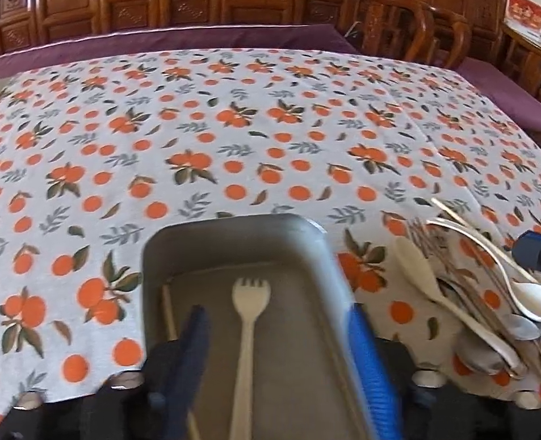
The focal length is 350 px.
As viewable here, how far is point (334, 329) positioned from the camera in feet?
0.77

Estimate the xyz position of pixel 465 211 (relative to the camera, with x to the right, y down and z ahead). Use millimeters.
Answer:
(220, -10, 352)

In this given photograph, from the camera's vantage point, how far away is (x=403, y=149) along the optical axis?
0.42 m

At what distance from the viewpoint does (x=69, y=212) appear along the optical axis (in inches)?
11.65

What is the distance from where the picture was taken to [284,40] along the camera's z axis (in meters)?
1.01

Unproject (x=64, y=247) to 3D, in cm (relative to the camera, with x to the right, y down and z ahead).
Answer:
(-18.1, 2.4, 26.7)

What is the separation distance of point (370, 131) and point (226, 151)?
198 millimetres

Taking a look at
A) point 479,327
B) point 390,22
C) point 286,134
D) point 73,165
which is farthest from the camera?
point 390,22

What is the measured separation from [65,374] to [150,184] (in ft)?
0.65

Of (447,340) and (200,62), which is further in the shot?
(200,62)

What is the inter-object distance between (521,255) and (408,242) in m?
0.14

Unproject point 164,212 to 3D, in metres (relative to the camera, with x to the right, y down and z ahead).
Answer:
(-0.096, -0.007, 0.308)

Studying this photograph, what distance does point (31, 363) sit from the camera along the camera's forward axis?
194mm

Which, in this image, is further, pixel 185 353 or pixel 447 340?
pixel 447 340

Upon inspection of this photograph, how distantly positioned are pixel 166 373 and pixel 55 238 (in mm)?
247

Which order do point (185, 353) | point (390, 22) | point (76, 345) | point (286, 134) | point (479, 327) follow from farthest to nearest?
point (390, 22) → point (286, 134) → point (479, 327) → point (76, 345) → point (185, 353)

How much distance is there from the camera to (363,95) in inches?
20.64

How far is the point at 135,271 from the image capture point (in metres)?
0.26

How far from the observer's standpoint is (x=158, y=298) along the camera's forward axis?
0.23m

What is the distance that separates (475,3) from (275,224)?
164.1cm

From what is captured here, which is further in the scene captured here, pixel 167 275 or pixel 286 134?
pixel 286 134

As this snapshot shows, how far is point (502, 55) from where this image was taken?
1.25 meters

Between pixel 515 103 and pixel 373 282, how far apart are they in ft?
3.49
